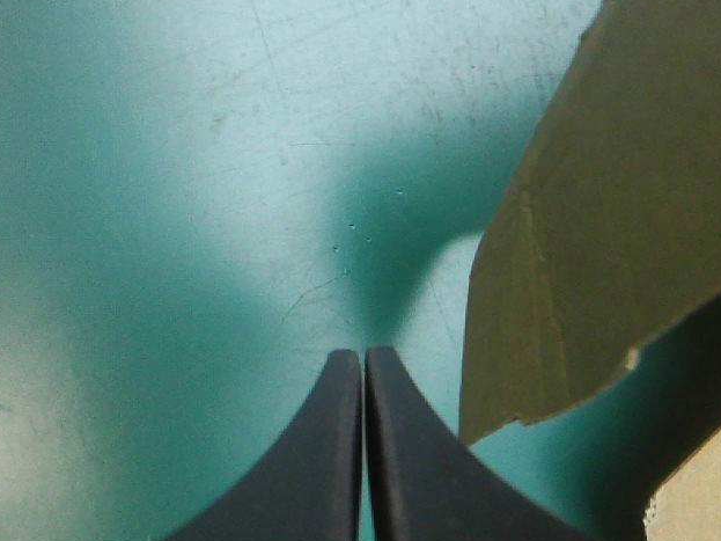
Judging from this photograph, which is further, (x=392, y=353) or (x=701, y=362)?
(x=701, y=362)

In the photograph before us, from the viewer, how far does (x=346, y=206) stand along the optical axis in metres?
0.277

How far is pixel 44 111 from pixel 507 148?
0.718ft

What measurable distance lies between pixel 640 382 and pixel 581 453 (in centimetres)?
5.1

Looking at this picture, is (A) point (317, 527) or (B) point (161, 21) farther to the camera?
(B) point (161, 21)

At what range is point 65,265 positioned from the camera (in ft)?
0.810

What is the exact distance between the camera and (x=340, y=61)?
0.276m

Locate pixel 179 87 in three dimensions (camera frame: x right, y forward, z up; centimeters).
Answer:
(-8.2, 25.8, 8.3)

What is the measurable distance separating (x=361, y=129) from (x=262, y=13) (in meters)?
0.071

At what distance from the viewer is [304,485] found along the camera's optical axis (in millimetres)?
72

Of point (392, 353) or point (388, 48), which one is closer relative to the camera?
point (392, 353)

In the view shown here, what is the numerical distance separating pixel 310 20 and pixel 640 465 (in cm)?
28.7

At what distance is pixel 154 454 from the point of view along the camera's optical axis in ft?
0.840

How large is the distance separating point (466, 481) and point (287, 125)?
0.224m

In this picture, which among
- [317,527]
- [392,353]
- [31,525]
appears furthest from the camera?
[31,525]

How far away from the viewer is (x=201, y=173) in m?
0.260

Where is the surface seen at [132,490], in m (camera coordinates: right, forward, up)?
(-0.098, 0.254, -0.095)

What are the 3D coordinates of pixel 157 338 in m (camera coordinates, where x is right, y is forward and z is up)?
(-0.090, 0.256, -0.030)

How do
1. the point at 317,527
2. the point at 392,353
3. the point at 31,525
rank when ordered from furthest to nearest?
the point at 31,525 → the point at 392,353 → the point at 317,527

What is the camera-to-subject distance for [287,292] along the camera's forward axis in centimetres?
27.0

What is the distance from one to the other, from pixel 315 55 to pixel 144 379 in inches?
6.68

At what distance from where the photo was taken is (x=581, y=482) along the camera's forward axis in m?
0.308

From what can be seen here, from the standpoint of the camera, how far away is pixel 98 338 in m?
0.250
